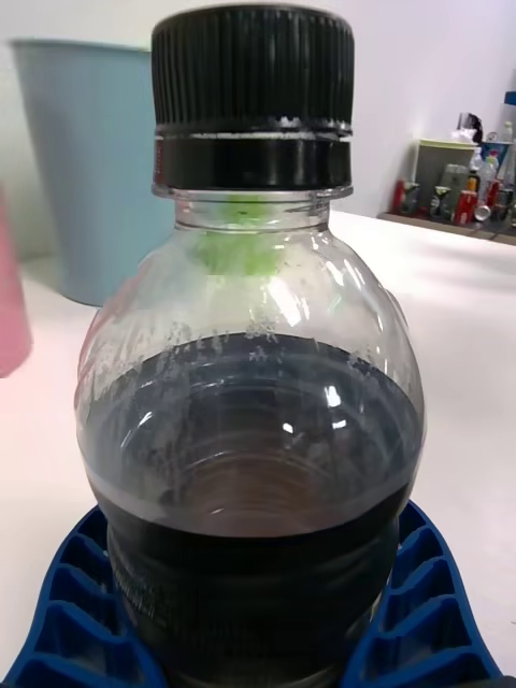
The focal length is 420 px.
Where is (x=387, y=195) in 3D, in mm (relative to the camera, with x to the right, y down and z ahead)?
(473, -545, 1517)

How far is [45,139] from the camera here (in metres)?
0.36

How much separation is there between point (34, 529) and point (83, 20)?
54.1 centimetres

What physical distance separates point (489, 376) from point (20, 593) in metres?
0.35

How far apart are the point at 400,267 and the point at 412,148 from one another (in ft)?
3.82

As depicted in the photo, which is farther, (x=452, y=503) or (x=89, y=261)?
(x=89, y=261)

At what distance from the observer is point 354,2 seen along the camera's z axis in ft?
3.00

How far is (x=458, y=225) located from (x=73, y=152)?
1.45m

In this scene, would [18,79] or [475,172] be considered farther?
[475,172]

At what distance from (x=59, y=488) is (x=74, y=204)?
262 mm

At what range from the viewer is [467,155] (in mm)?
1477

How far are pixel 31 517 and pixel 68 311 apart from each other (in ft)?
0.82

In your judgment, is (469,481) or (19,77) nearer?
(469,481)

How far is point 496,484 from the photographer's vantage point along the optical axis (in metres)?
0.25

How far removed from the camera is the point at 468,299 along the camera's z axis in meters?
0.50

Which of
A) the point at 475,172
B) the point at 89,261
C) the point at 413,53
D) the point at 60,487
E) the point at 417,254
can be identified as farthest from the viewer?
the point at 475,172

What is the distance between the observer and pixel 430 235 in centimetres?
76.3

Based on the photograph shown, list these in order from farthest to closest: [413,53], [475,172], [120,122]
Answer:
1. [475,172]
2. [413,53]
3. [120,122]

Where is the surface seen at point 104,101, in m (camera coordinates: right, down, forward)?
(-0.122, -0.197, 0.337)

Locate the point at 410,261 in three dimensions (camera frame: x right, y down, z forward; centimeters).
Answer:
(22.5, -12.4, 61.8)

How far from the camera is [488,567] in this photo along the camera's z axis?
0.654 ft

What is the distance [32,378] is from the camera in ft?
1.03

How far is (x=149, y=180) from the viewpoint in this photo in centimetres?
38.1
